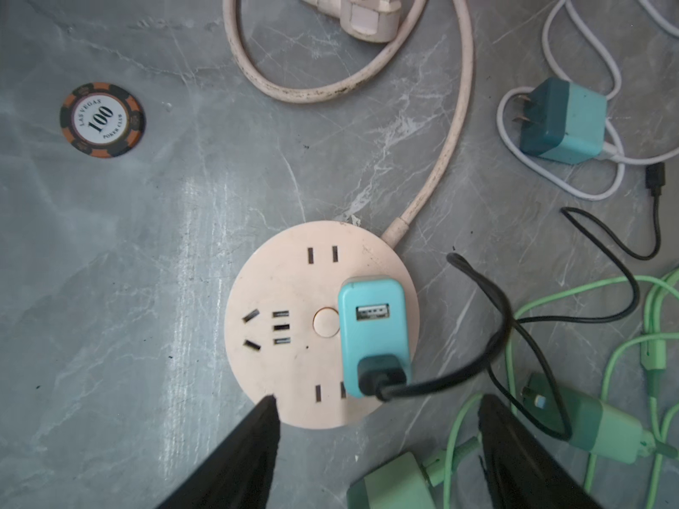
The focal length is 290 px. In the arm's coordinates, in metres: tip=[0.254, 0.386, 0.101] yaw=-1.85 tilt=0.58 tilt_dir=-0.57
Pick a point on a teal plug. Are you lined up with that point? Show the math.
Teal plug: pixel (565, 110)
Spot straight below the gripper: (356, 347)
Gap right in the picture ≈ 0.127 m
Gap up in the picture ≈ 0.140 m
Picture right, in the arm's axes = (cos(yaw), sin(yaw)) = (cos(-1.85), sin(-1.85)) = (-0.276, -0.961)
Picture up, in the arm's axes = (-sin(yaw), cos(yaw)) = (0.961, -0.276)
Move = gap right × picture right + gap up × picture up = 0.127 × (-0.276, -0.961) + 0.140 × (0.961, -0.276) = (0.099, -0.161) m
New position = tip + move = (0.254, 0.386) + (0.099, -0.161) = (0.353, 0.225) m
Distance to move = √(0.099² + (-0.161)²) = 0.189 m
Lined up (within 0.02 m)? 0.189 ≥ 0.02, so no
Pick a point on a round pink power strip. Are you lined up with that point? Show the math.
Round pink power strip: pixel (282, 336)
Spot straight below the gripper: (356, 347)
Gap right in the picture ≈ -0.040 m
Gap up in the picture ≈ 0.012 m
Picture right, in the arm's axes = (cos(yaw), sin(yaw)) = (cos(-1.85), sin(-1.85)) = (-0.276, -0.961)
Picture up, in the arm's axes = (-sin(yaw), cos(yaw)) = (0.961, -0.276)
Move = gap right × picture right + gap up × picture up = -0.040 × (-0.276, -0.961) + 0.012 × (0.961, -0.276) = (0.023, 0.035) m
New position = tip + move = (0.254, 0.386) + (0.023, 0.035) = (0.277, 0.421) m
Distance to move = √(0.023² + 0.035²) = 0.042 m
Lined up (within 0.02 m)? 0.042 ≥ 0.02, so no
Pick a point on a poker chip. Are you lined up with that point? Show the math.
Poker chip: pixel (101, 112)
Spot straight below the gripper: (356, 347)
Gap right in the picture ≈ -0.145 m
Gap up in the picture ≈ 0.126 m
Picture right, in the arm's axes = (cos(yaw), sin(yaw)) = (cos(-1.85), sin(-1.85)) = (-0.276, -0.961)
Picture up, in the arm's axes = (-sin(yaw), cos(yaw)) = (0.961, -0.276)
Move = gap right × picture right + gap up × picture up = -0.145 × (-0.276, -0.961) + 0.126 × (0.961, -0.276) = (0.161, 0.105) m
New position = tip + move = (0.254, 0.386) + (0.161, 0.105) = (0.415, 0.491) m
Distance to move = √(0.161² + 0.105²) = 0.192 m
Lined up (within 0.02 m)? 0.192 ≥ 0.02, so no
